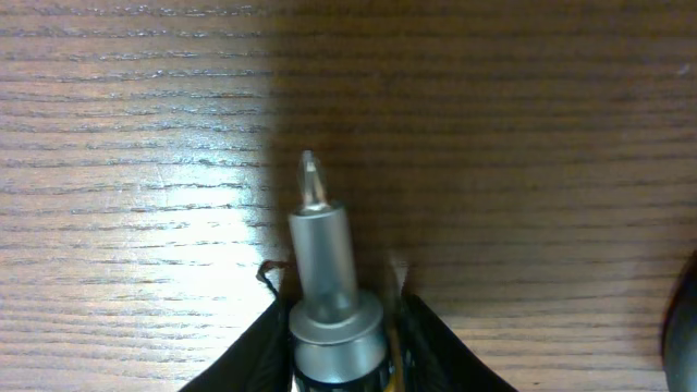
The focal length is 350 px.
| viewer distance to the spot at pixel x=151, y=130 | 7.6cm |
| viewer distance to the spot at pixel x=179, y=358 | 10.4cm |
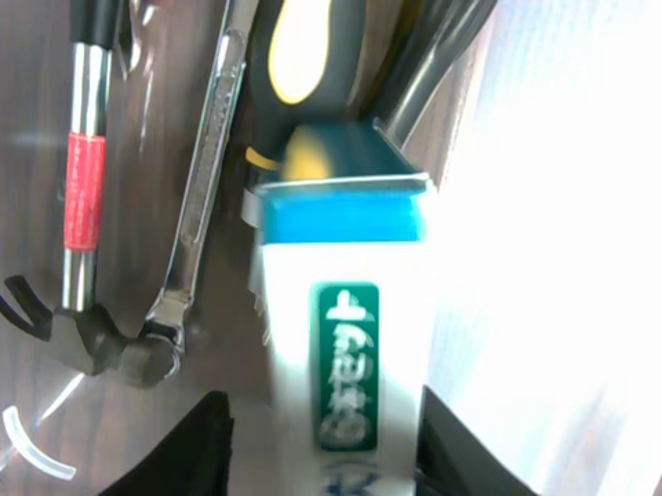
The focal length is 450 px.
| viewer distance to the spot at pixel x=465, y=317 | 16.4cm |
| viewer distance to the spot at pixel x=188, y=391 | 17.3cm |
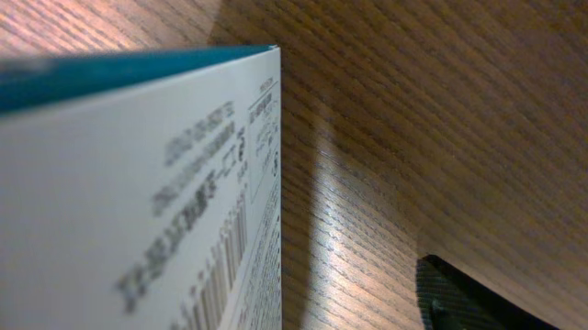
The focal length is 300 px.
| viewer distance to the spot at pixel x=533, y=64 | 7.8cm |
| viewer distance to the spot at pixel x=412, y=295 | 11.0cm |
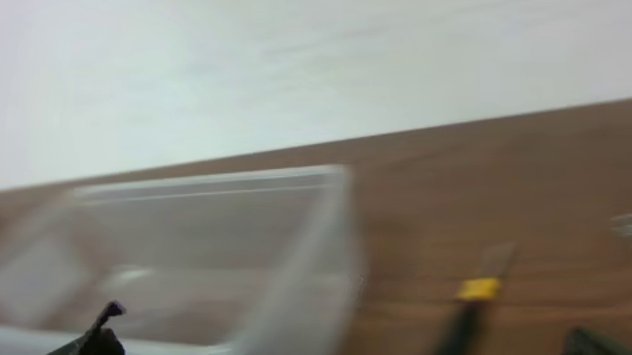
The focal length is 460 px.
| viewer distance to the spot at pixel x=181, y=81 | 66.7cm |
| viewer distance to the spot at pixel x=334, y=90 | 60.3cm |
